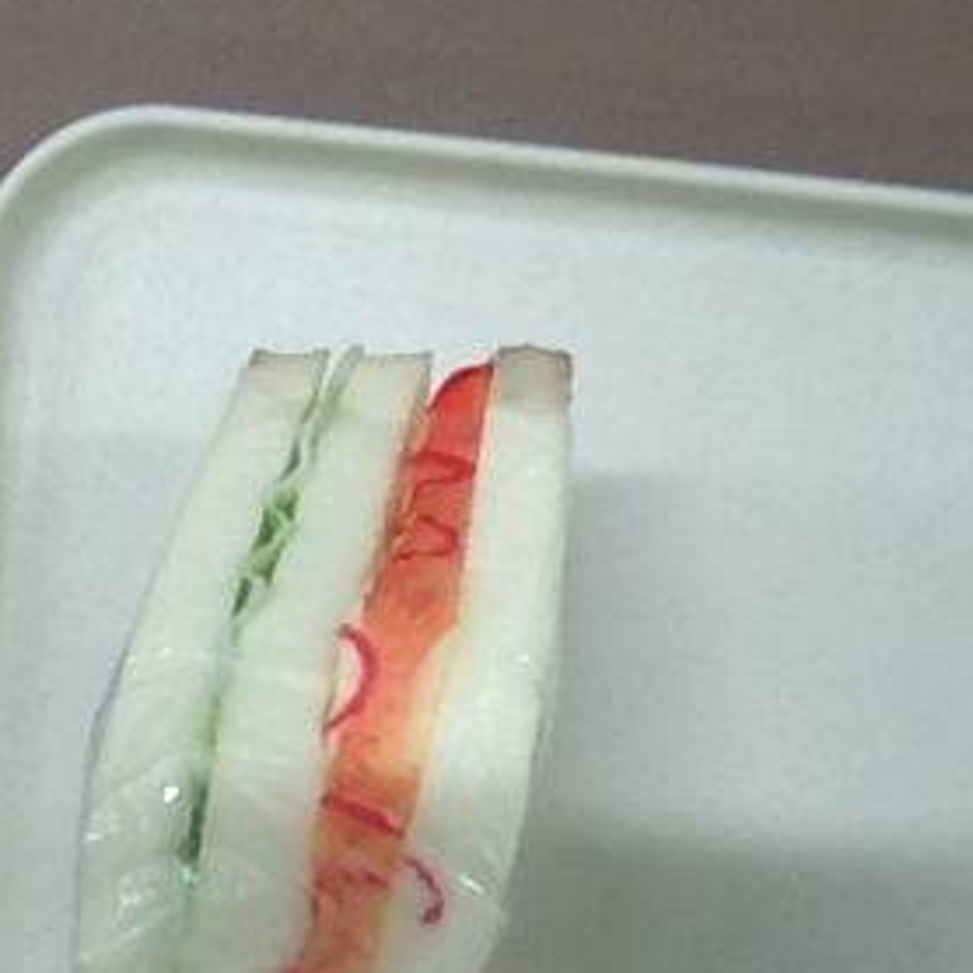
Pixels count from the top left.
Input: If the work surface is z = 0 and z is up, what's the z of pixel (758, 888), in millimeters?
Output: 0
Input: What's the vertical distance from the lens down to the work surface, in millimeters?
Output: 256
